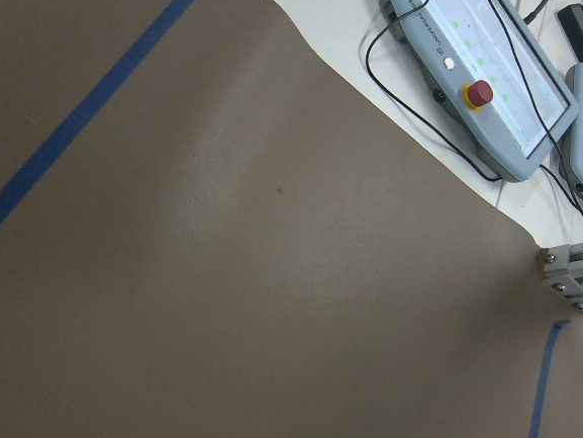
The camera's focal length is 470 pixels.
How far back from the lens is the spot at (x=557, y=99), in cm?
Answer: roughly 66.4cm
Can you tell how far the spot at (x=90, y=414) is from the camera, in cm?
Answer: roughly 22.3cm
Guess how far the spot at (x=506, y=80) is from the lens. In cm, please.
Answer: roughly 61.4cm
Okay, the spot at (x=121, y=229) versus the spot at (x=407, y=179): which one's closer to the camera?
Answer: the spot at (x=121, y=229)
What's the camera depth reading for the spot at (x=334, y=285), in cm?
Answer: roughly 31.1cm
